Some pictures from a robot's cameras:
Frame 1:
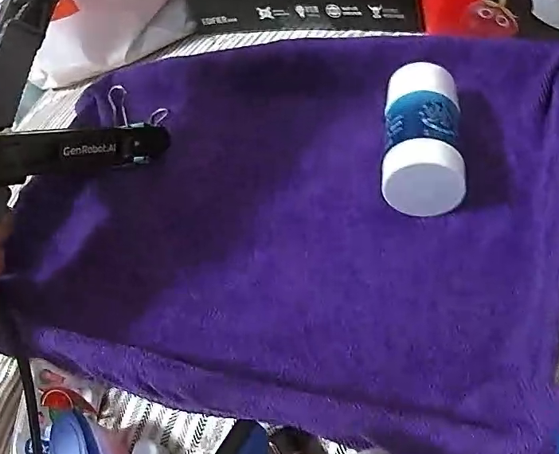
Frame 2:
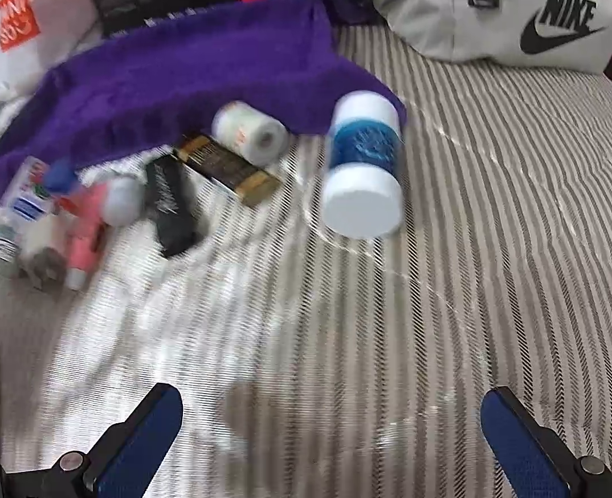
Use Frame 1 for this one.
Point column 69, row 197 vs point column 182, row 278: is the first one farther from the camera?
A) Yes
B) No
A)

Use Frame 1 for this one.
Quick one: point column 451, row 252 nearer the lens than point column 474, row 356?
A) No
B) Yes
A)

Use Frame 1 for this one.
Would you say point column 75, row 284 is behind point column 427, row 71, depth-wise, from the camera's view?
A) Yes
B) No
A)

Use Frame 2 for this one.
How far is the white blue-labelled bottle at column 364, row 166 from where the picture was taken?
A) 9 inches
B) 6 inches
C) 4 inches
B)

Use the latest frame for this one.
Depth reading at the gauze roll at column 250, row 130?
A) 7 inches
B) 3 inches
A)

